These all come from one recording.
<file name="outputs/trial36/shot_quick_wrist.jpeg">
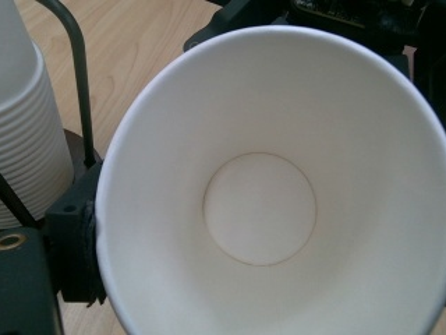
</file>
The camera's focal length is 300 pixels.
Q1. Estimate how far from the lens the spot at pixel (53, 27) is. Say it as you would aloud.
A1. thirty-three centimetres

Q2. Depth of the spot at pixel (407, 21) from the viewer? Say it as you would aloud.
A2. twelve centimetres

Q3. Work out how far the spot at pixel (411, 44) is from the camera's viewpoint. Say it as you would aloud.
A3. twelve centimetres

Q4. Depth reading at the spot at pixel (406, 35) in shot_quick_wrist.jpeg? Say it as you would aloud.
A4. twelve centimetres

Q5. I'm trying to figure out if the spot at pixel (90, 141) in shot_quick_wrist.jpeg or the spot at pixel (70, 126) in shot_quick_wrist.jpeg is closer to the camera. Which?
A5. the spot at pixel (90, 141) in shot_quick_wrist.jpeg

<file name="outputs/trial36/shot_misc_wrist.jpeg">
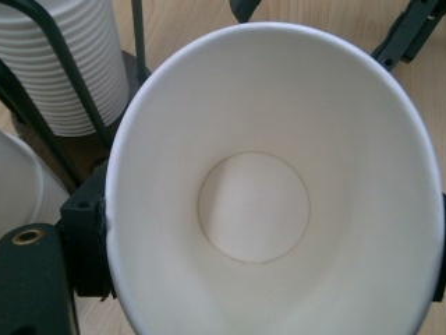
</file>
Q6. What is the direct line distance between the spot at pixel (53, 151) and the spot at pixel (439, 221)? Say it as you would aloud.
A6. fifteen centimetres

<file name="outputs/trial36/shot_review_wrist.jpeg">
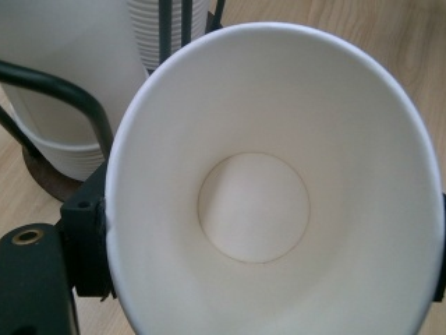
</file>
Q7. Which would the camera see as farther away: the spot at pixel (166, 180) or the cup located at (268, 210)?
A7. the cup located at (268, 210)

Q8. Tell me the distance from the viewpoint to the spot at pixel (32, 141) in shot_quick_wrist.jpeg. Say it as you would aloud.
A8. fifteen centimetres

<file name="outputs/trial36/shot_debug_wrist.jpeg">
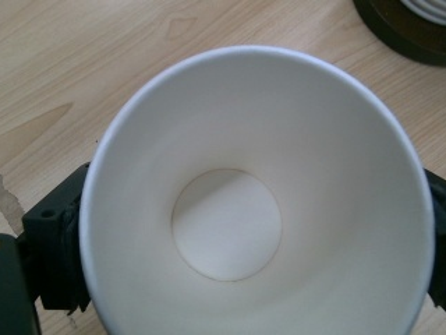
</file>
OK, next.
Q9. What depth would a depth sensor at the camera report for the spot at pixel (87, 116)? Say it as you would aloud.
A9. sixteen centimetres

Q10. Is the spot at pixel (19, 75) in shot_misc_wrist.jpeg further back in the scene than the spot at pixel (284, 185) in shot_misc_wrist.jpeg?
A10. yes

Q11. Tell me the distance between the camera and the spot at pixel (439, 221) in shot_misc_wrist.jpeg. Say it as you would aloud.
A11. seven centimetres

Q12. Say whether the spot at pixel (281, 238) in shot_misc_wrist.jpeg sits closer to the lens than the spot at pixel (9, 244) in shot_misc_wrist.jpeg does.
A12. no

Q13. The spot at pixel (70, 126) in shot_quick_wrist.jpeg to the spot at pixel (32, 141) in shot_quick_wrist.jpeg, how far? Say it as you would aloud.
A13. eleven centimetres

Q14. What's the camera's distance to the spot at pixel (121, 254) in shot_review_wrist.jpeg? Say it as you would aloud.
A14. seven centimetres

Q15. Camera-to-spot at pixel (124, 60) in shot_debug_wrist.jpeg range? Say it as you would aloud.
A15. seventeen centimetres

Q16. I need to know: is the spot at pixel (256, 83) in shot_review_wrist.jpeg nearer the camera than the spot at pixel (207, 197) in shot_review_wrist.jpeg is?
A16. yes

